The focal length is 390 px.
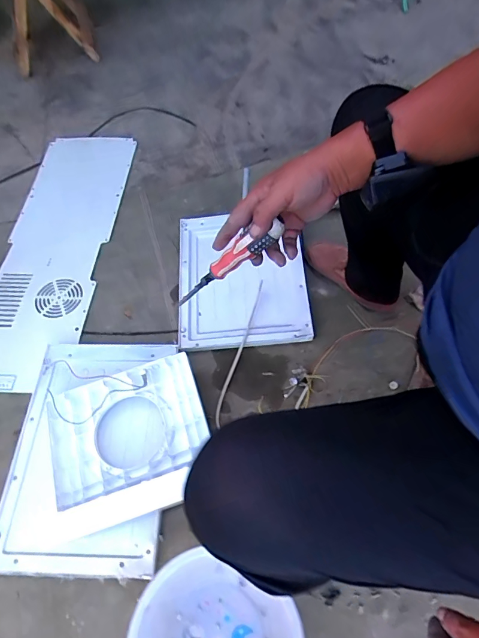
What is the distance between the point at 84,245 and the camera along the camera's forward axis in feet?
4.83

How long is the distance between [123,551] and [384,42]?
171.7 centimetres

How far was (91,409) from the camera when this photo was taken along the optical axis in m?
0.75

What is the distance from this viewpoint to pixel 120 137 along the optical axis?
48.65 inches

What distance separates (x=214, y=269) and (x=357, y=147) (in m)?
0.21

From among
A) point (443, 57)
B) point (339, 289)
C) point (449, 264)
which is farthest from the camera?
point (443, 57)

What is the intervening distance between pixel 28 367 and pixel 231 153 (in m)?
0.77

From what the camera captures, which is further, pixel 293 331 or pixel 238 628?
pixel 293 331

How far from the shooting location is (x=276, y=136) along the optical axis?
3.860 ft

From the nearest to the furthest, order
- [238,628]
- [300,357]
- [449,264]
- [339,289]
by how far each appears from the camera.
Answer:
[449,264]
[238,628]
[300,357]
[339,289]

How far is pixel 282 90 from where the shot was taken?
129.8 cm

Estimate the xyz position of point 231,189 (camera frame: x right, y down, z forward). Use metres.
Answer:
(-0.023, -0.367, 1.102)

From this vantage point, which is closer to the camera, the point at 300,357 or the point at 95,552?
the point at 95,552

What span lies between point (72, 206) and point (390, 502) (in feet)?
4.42

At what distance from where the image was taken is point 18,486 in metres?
0.73

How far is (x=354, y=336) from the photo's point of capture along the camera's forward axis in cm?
84.7

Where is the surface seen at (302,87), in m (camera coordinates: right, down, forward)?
(0.212, -0.788, 1.320)

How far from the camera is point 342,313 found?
0.89 m

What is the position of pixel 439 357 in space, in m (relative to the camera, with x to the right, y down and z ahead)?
(0.183, 0.035, 0.357)

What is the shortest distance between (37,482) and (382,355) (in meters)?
0.72

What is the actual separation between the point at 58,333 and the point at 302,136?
0.90 m

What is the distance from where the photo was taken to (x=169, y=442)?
0.74 meters

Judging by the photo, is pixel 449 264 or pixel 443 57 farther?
pixel 443 57
